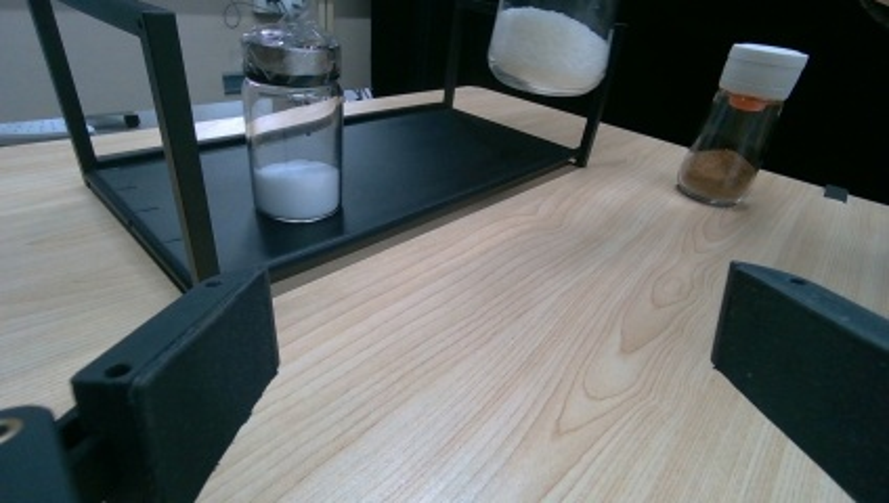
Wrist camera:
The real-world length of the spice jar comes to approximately 14.3 cm.
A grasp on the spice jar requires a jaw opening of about 5.0 cm.
